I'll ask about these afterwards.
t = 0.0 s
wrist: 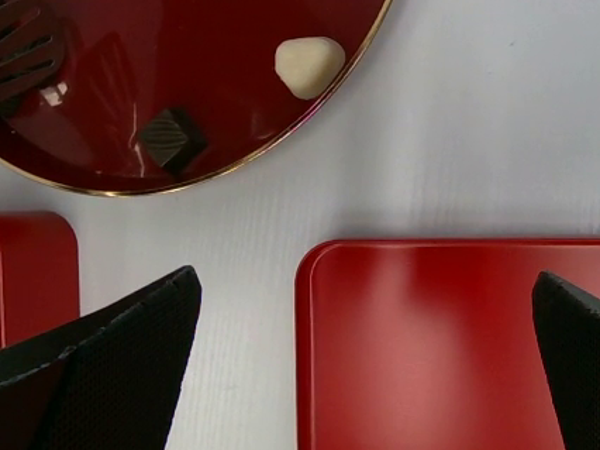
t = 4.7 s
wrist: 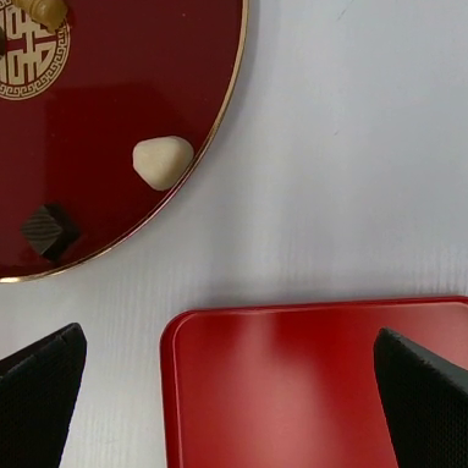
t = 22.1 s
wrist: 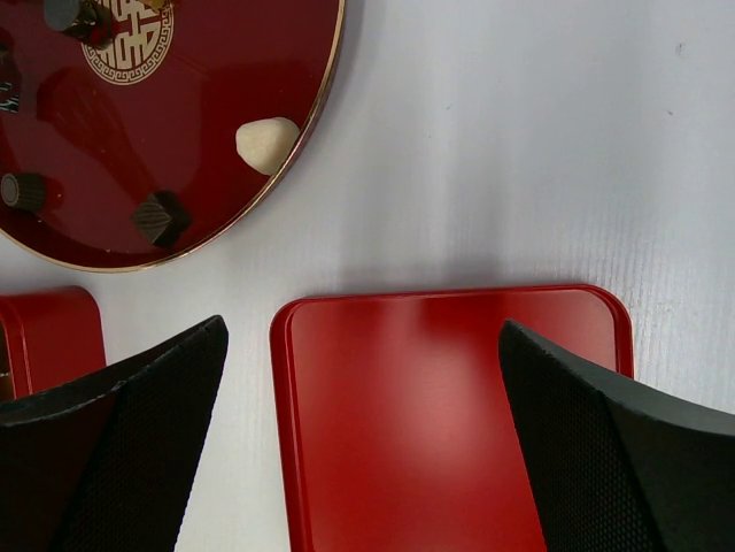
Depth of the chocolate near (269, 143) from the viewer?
23.8 cm
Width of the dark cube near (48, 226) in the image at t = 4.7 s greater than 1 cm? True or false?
true
